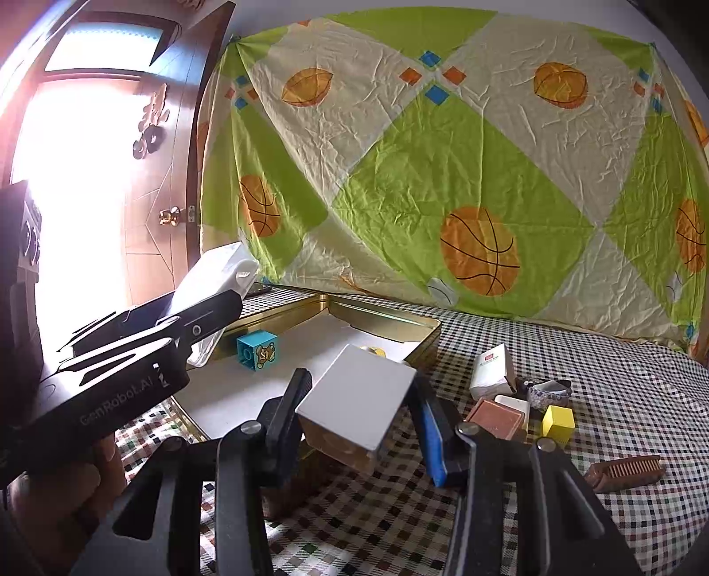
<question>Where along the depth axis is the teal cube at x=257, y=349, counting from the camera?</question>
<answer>Estimated at 28 centimetres.</answer>
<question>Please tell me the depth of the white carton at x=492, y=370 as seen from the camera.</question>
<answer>Roughly 25 centimetres.</answer>
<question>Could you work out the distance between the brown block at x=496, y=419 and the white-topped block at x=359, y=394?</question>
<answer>roughly 14 centimetres</answer>
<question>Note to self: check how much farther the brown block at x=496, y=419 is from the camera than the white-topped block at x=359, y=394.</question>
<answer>Estimated 8 centimetres.</answer>
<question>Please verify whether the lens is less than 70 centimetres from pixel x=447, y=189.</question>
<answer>Yes.</answer>
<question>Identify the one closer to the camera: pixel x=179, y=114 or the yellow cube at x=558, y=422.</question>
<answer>I'd say the yellow cube at x=558, y=422.</answer>
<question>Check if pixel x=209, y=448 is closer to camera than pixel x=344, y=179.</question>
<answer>Yes.</answer>
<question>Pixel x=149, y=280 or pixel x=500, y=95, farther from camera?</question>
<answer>Pixel x=149, y=280, I'd say.</answer>
